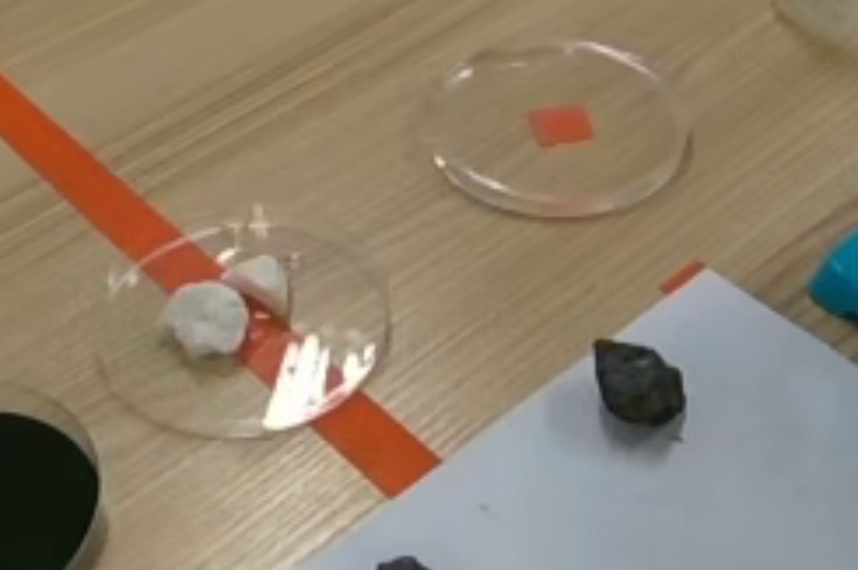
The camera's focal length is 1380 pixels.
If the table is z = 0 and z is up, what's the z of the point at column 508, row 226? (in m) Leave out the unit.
0.000
